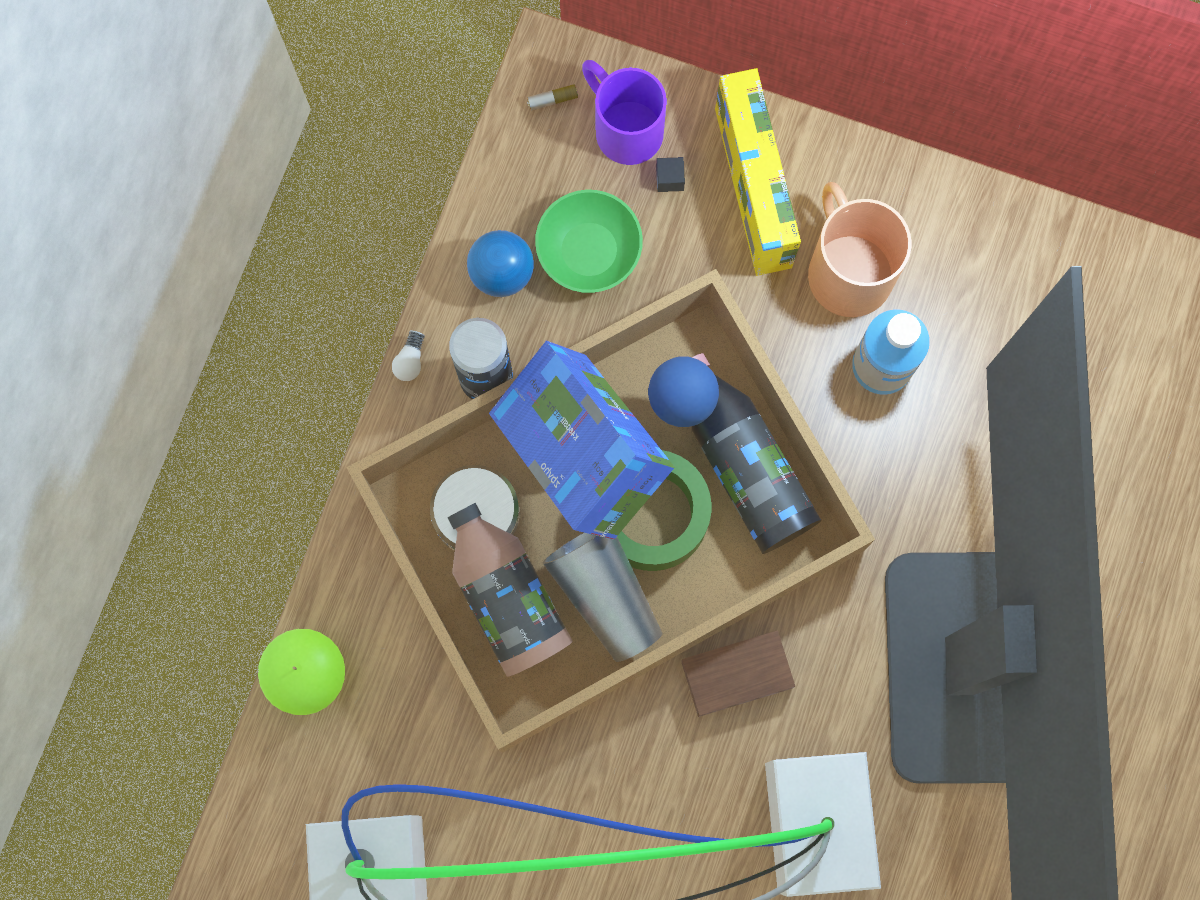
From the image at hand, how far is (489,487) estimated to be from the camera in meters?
1.833

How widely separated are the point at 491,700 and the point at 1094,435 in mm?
644

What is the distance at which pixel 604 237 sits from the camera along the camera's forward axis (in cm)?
191.7

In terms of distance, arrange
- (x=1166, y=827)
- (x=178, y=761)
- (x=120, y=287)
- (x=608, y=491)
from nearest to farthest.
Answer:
(x=608, y=491), (x=1166, y=827), (x=120, y=287), (x=178, y=761)

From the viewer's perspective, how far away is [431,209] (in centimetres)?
256.7

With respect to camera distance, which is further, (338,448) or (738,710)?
(338,448)

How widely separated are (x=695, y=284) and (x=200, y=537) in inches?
36.60

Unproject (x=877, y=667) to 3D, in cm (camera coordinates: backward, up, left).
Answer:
(-183.8, -20.9, -26.6)

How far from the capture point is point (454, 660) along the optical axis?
1.764 metres

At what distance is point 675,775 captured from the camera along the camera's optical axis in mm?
1818

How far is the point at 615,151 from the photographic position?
190.7cm

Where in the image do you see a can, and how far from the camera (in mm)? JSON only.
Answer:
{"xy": [470, 491], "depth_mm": 1833}

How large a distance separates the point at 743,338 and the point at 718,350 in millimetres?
69

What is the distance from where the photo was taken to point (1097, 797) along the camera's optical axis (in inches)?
54.17

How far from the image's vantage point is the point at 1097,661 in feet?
4.537

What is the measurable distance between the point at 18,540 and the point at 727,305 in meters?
0.825

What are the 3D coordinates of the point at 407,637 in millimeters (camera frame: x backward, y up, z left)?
(-1844, -181, 185)

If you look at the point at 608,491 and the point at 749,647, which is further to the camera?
the point at 749,647

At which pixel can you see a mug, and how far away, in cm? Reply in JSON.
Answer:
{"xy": [627, 112], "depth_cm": 194.2}
